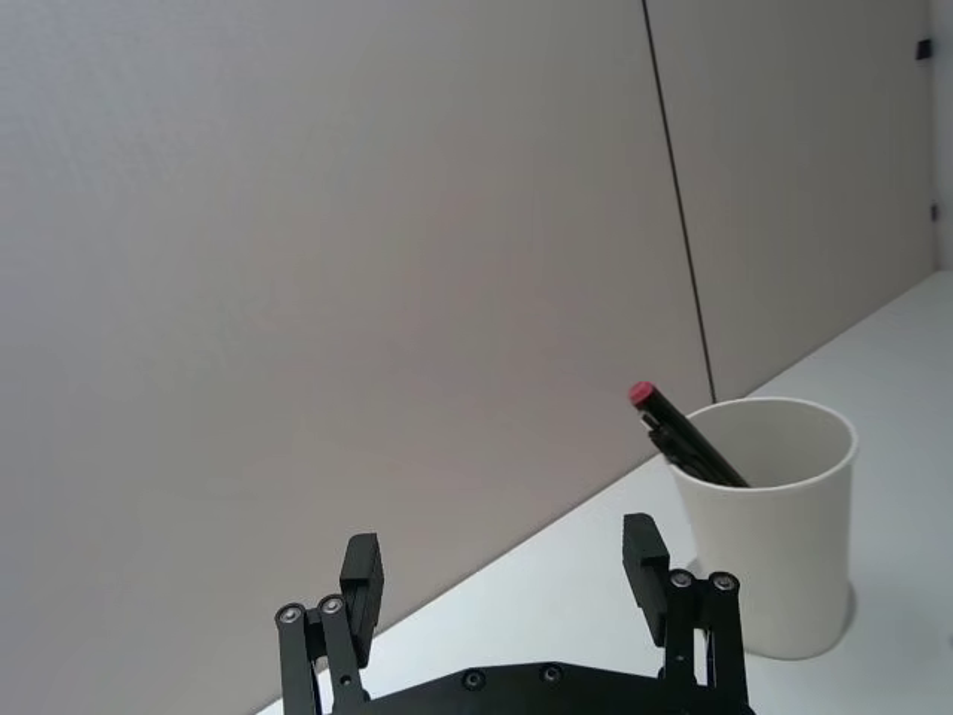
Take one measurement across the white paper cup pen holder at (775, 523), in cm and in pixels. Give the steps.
Actual span ≈ 13.5 cm
Edges: (756, 654), (765, 396)
Apparent span = √((765 - 756)² + (654 - 396)²) = 258 px
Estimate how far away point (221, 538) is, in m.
0.339
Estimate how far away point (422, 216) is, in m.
0.375
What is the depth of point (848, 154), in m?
0.582
